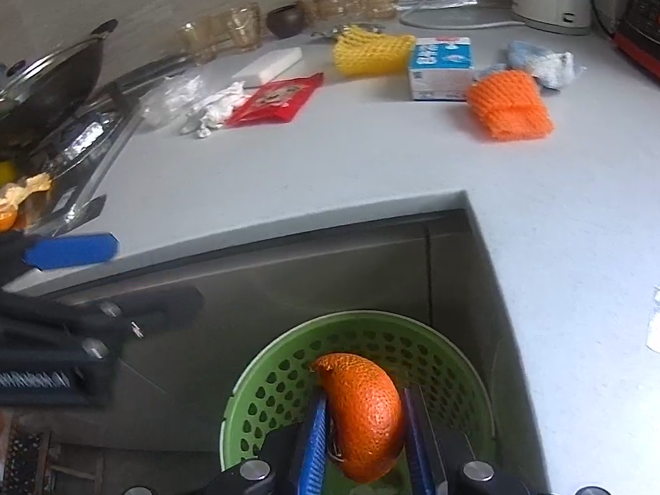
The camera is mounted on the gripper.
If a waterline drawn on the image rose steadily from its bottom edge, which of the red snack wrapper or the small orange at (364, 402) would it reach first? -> the small orange
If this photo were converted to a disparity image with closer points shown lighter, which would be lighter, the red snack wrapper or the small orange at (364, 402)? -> the small orange
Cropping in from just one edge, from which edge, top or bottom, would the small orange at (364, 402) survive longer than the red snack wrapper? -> top
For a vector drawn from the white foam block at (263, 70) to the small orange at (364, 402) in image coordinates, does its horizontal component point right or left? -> right
